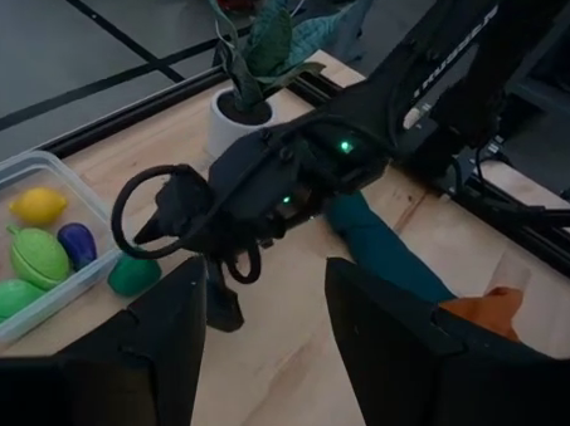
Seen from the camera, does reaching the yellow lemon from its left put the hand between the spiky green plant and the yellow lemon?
no
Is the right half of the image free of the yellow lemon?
yes
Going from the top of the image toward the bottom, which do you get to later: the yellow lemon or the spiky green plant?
the yellow lemon
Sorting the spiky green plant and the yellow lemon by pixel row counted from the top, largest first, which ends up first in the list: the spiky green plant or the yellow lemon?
the yellow lemon
